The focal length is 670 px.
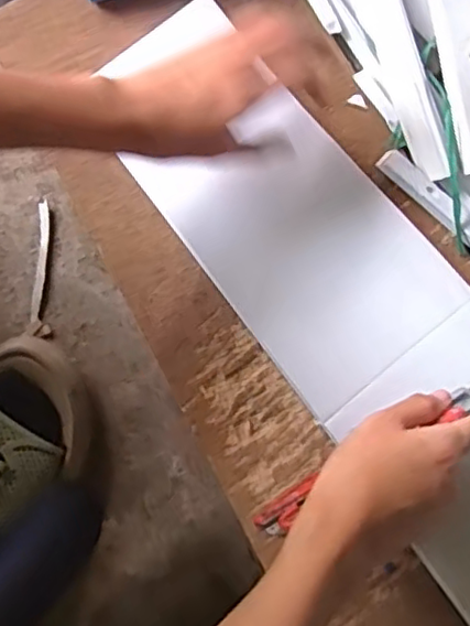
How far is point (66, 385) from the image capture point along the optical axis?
20.38 inches

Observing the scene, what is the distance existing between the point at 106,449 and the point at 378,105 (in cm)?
33.4

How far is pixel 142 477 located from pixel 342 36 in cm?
36.9

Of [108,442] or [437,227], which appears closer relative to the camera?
[437,227]

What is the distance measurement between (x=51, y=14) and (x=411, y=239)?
309 mm

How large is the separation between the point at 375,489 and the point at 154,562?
0.24m

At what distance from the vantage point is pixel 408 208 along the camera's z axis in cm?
47.5

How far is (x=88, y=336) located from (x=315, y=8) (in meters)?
0.31

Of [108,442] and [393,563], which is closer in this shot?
[393,563]

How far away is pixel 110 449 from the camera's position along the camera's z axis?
548 millimetres

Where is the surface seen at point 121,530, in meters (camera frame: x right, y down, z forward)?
(-0.087, 0.160, 0.550)

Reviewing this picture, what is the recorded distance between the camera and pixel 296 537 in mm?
363

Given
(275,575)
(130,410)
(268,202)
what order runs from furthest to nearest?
(130,410) > (268,202) > (275,575)

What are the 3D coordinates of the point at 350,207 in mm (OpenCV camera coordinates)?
(79, -73, 455)

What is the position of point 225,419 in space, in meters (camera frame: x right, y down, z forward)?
(-0.007, 0.068, 0.474)

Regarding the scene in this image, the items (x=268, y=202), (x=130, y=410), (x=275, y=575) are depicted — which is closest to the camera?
(x=275, y=575)

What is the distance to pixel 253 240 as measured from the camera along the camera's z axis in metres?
0.47

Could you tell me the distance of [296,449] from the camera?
0.47m

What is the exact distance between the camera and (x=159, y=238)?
1.549 ft

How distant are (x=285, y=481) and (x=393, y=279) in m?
0.15

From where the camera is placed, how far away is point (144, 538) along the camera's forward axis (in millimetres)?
548

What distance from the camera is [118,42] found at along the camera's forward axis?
1.521 ft

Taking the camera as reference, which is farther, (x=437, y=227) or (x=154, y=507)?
(x=154, y=507)
